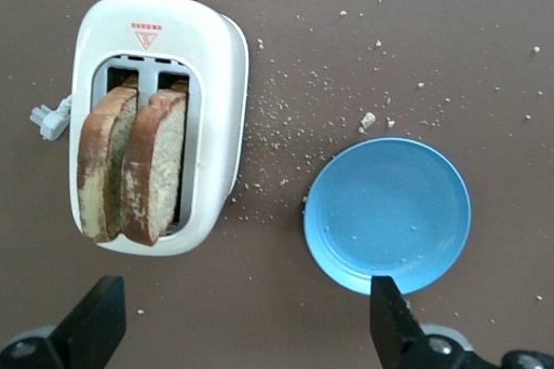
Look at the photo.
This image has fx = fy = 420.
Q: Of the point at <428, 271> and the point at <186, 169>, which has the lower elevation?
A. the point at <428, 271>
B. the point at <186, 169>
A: A
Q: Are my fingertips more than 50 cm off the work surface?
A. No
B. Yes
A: A
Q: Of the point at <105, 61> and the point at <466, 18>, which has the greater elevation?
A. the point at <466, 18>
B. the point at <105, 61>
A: B
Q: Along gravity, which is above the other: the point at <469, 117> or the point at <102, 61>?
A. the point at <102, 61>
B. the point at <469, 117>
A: A
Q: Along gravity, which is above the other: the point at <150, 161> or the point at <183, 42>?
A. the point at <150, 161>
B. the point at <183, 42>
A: A
